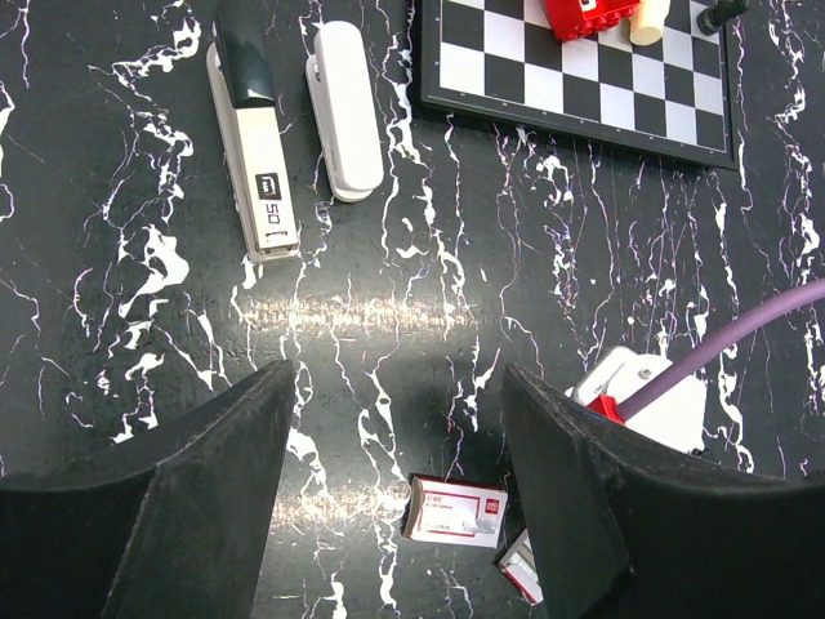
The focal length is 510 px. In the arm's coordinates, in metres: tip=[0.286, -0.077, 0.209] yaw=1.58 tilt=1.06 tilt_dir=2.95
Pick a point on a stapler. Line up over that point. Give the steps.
Stapler: pixel (337, 67)
Going straight down, the gripper lands at: (294, 382)
Offset right in the picture ≈ 0.010 m
Offset up in the picture ≈ 0.195 m
Picture right, in the arm's axes = (cos(yaw), sin(yaw)) = (cos(1.58), sin(1.58)) = (-0.009, 1.000)
Picture up, in the arm's axes = (-sin(yaw), cos(yaw)) = (-1.000, -0.009)
Move = offset right * picture right + offset up * picture up = 0.010 * (-0.009, 1.000) + 0.195 * (-1.000, -0.009) = (-0.195, 0.008) m
Target = tip + move = (0.286, -0.077) + (-0.195, 0.008) = (0.091, -0.069) m
Distance to move = sqrt((-0.195)^2 + 0.008^2) = 0.195 m
Already lined up (within 0.02 m)? 0.195 >= 0.02, so no
